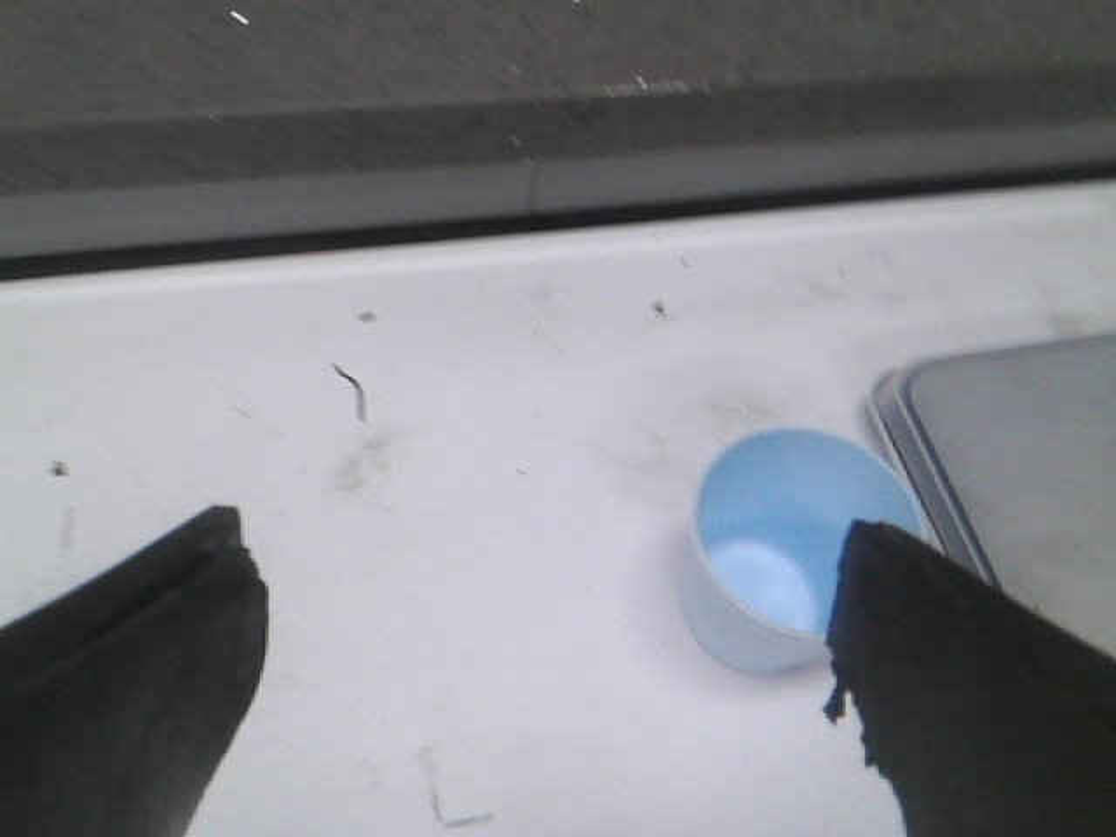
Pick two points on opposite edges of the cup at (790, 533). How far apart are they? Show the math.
Actual size: about 9.9 cm
Opposite edges: (701, 644), (861, 446)
Size in pixels = sqrt((861 - 701)^2 + (644 - 446)^2) = 255 px
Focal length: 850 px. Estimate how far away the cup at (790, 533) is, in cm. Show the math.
Distance = focal length * actual size / size in pixels = 850 * 9.9 / 255 = 33.0 cm
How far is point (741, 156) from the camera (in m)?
0.441
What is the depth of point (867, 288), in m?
0.450
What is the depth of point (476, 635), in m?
0.341
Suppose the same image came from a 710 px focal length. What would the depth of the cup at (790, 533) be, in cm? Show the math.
Distance = focal length * actual size / size in pixels = 710 * 9.9 / 255 = 27.6 cm
